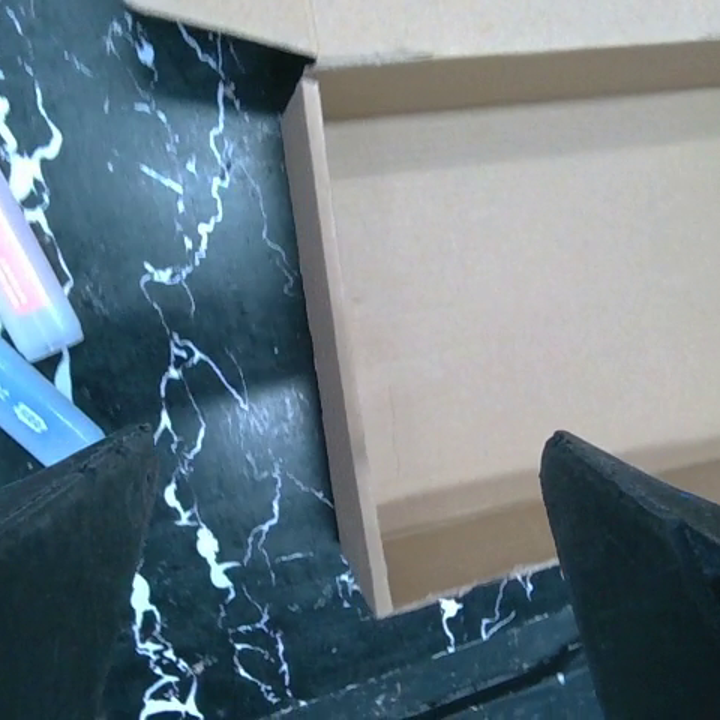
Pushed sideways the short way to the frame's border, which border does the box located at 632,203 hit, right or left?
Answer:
right
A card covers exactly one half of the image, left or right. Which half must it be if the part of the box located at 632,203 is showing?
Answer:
left
